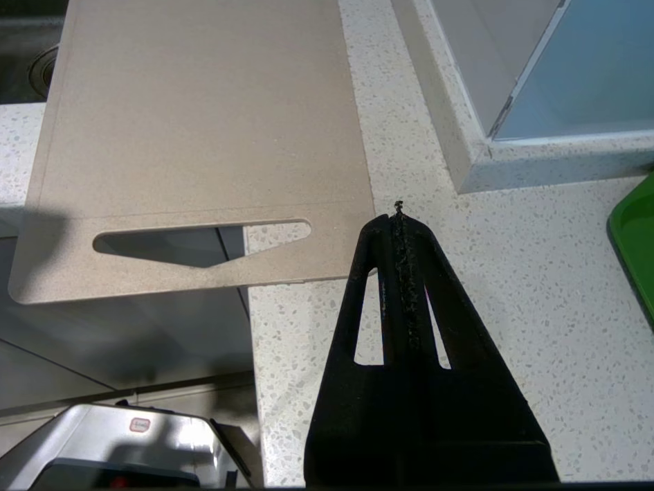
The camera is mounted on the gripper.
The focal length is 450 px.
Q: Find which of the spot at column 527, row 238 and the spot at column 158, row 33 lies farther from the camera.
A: I think the spot at column 158, row 33.
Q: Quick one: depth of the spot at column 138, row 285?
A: 30.9 centimetres, roughly.
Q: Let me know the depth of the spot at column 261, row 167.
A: Around 35.5 centimetres.
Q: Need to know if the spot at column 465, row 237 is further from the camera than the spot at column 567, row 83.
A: Yes.
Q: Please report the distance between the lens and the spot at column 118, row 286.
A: 30.8 centimetres or so.
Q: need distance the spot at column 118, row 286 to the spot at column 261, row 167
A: Approximately 13.4 centimetres.
